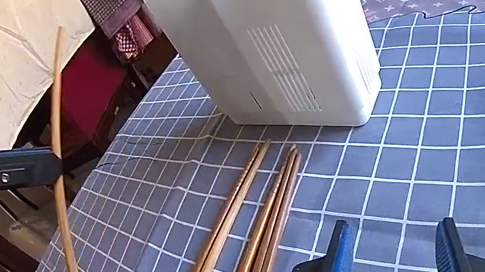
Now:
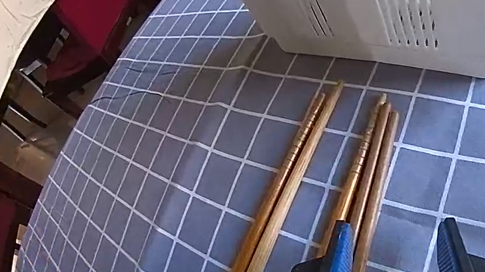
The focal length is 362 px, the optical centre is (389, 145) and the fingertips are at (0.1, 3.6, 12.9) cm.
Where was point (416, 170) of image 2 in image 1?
[311, 188]
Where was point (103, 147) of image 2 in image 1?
[108, 198]
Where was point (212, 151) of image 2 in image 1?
[188, 191]
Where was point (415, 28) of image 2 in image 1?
[304, 98]
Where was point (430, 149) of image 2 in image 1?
[321, 174]
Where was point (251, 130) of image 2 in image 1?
[213, 175]
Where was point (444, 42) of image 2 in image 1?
[324, 106]
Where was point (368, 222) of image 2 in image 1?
[279, 223]
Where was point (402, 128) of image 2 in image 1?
[304, 164]
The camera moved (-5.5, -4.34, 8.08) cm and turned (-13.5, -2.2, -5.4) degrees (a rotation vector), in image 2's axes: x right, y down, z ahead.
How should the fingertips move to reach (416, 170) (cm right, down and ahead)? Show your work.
In image 1: (311, 188)
Lens distortion: small
Without the rotation = (311, 188) rotated by (13.5, 2.2, 5.4) degrees = (326, 96)
Disparity in x = 326 - 416 = -90 px
Pixels from centre = 326 - 389 = -63 px
Depth = (focal length * move right - pixels from centre * move ahead) / disparity = (362 * (-5.5) - (-63) * 8.08) / (-90) = (-1991 - (-509.04)) / (-90) = -1481.96 / (-90) = 16.5 cm
Right of the camera = (x - centre x) * depth / focal length = (416 - 389) * 16.5 / 362 = 1.2 cm
Down from the camera = (y - centre y) * depth / focal length = (170 - 145) * 16.5 / 362 = 1.1 cm
Offset = (right, down, depth) - fingertips = (1.2, 1.1, 16.5) - (0.1, 3.6, 12.9) = (1.1, -2.5, 3.6) cm
Between the fingers? no
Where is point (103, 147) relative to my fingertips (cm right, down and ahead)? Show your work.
In image 1: (108, 198)
Lens distortion: too large to triangulate
Estimated depth: about 22.1 cm
Right of the camera: about -22.8 cm
Down from the camera: about 0.1 cm
Offset = (right, down, depth) - fingertips = (-22.8, 0.1, 22.1) - (0.1, 3.6, 12.9) = (-22.9, -3.5, 9.2) cm
Between the fingers? no
